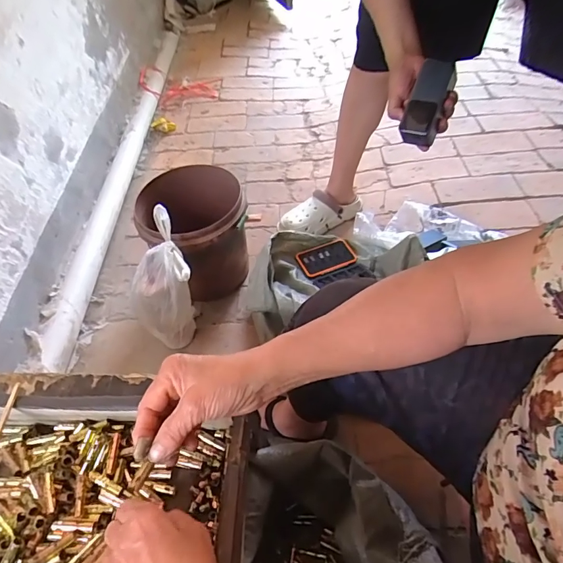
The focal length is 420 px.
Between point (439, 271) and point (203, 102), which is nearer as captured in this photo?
point (439, 271)

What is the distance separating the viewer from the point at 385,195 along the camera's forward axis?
4.217 ft

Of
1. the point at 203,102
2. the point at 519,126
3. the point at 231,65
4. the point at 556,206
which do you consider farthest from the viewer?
the point at 231,65

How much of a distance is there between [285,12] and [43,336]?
6.885ft

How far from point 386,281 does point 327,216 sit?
790 millimetres

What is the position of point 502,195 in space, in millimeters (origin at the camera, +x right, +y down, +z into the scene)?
(626, -244, 1180)

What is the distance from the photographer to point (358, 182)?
136.7 centimetres

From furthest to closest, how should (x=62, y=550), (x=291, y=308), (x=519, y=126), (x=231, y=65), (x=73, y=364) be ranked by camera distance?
(x=231, y=65), (x=519, y=126), (x=73, y=364), (x=291, y=308), (x=62, y=550)

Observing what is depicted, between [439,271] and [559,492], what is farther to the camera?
[439,271]

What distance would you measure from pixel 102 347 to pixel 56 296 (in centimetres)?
17.1

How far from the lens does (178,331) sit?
3.157 feet

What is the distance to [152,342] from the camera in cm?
104.4

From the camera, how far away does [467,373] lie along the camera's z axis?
422 mm

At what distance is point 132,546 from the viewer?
1.009 ft

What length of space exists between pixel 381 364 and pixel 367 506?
27.0cm

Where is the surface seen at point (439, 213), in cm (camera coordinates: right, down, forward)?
(41.9, -18.0, 110.0)

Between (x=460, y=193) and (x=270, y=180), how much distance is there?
0.602 meters

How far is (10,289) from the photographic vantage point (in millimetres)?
901

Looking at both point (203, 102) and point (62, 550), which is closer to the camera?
point (62, 550)

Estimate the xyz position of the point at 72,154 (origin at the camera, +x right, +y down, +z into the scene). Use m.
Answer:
(-0.600, -0.365, 1.191)

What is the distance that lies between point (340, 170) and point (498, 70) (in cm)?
105.3

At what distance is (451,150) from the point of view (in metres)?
1.369

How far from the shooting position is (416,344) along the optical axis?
0.385 m
